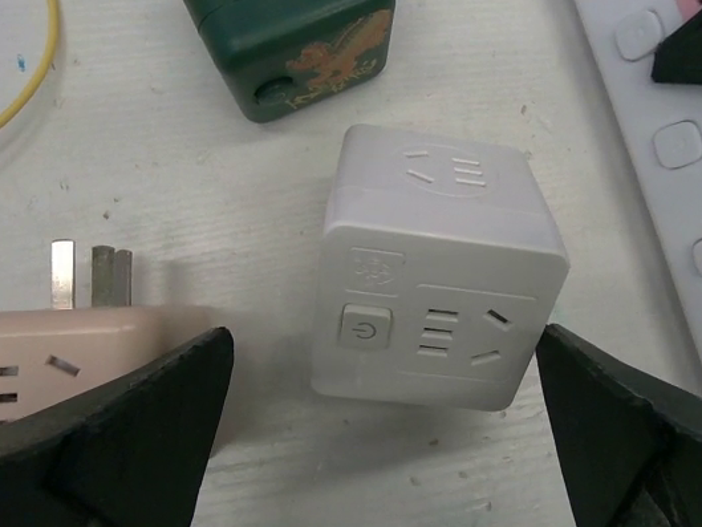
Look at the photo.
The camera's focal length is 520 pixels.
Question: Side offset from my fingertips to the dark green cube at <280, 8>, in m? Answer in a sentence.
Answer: With respect to the gripper tips, the lateral displacement of the dark green cube at <280, 8> is 0.028 m to the left.

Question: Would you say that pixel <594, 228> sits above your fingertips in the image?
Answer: Yes.

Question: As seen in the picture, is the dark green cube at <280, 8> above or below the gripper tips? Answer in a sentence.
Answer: In the picture, the dark green cube at <280, 8> is above the gripper tips.

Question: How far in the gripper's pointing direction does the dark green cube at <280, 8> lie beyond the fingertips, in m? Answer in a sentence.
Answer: In the pointing direction, the distance still to close between the jaws and the dark green cube at <280, 8> is 0.063 m.

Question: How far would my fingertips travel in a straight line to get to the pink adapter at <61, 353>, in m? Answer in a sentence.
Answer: The pink adapter at <61, 353> lies roughly 0.082 m from the fingertips.

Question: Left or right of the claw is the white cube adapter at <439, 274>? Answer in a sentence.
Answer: To grasp the white cube adapter at <439, 274>, the jaws have to slide right.

